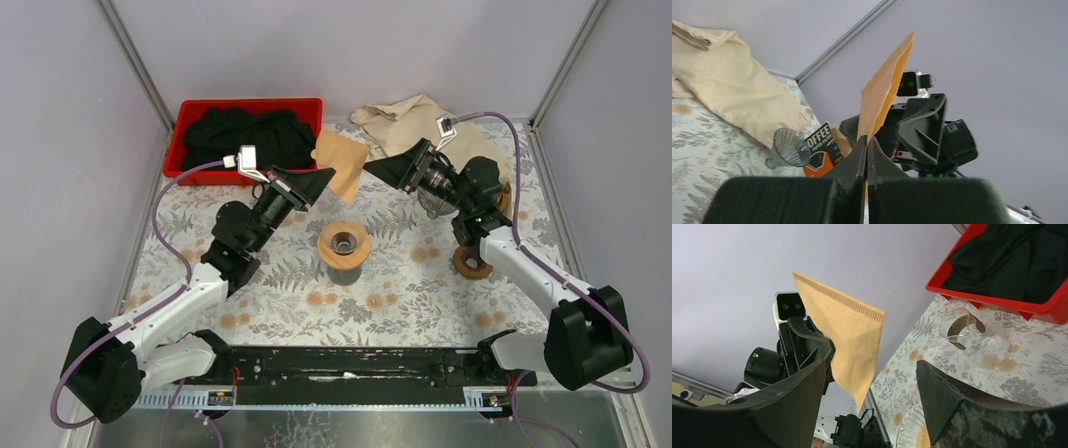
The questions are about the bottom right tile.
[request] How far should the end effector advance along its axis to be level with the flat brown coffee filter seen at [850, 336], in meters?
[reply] 0.027
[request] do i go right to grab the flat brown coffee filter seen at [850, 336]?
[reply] no
